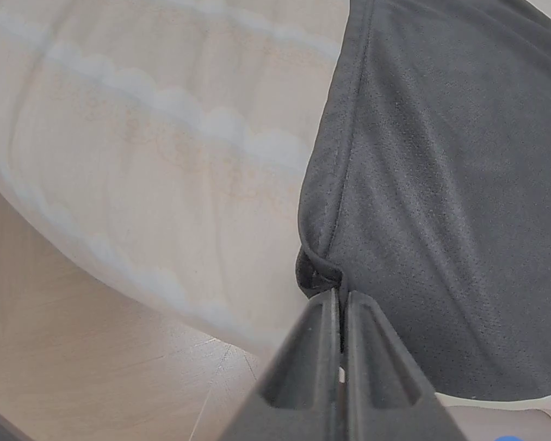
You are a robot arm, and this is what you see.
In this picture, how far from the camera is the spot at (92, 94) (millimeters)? 126 mm.
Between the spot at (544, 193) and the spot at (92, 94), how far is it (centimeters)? 26.3 cm.
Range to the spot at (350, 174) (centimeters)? 11.8 cm.
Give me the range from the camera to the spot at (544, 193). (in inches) 4.9 in.
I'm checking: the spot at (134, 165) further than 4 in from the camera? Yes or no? Yes.
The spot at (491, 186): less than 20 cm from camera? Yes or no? Yes.
